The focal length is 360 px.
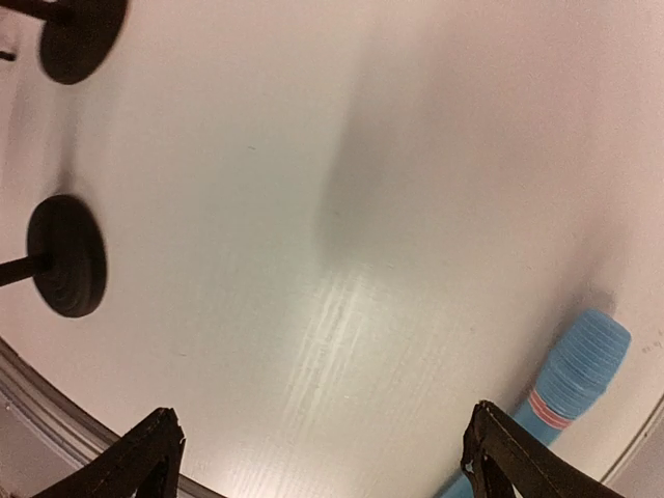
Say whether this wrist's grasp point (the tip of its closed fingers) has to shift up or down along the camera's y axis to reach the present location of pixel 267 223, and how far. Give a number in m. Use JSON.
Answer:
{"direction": "up", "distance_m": 0.068}

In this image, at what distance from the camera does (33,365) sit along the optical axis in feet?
1.031

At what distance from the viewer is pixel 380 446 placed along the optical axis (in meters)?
0.235

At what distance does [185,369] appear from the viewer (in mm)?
256

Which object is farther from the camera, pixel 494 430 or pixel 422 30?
pixel 422 30

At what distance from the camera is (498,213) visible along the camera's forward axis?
191 mm

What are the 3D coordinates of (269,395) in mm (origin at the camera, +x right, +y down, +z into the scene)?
(-41, 107, 244)

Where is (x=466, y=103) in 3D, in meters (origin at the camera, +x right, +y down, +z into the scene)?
(0.082, -0.084, 0.183)

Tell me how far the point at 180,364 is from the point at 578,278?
29.3cm

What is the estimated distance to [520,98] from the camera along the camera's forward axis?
17.5cm

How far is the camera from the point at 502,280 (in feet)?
0.647

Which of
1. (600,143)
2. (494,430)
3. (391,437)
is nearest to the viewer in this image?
(494,430)

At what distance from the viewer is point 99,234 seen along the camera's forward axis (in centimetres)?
25.0

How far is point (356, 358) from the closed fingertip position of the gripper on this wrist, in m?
0.135

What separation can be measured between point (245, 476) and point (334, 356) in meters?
0.159

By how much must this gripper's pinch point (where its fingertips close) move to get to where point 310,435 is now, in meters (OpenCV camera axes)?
(-0.010, 0.088, 0.151)

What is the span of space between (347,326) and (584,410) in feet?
0.533

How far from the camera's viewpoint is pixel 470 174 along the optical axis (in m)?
0.190

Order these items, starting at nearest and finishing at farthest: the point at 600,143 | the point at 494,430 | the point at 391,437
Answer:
the point at 494,430 < the point at 600,143 < the point at 391,437

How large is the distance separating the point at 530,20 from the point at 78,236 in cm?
35.9

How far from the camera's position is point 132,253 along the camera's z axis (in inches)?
9.71

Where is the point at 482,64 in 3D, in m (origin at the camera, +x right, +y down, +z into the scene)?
(0.093, -0.108, 0.176)

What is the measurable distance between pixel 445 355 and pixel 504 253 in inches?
2.91

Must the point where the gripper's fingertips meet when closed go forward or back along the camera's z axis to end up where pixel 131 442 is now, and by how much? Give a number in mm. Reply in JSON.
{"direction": "back", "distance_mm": 23}

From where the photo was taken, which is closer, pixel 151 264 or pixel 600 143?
pixel 600 143

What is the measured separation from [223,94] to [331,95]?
7.1 cm

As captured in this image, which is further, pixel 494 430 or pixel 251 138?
pixel 251 138
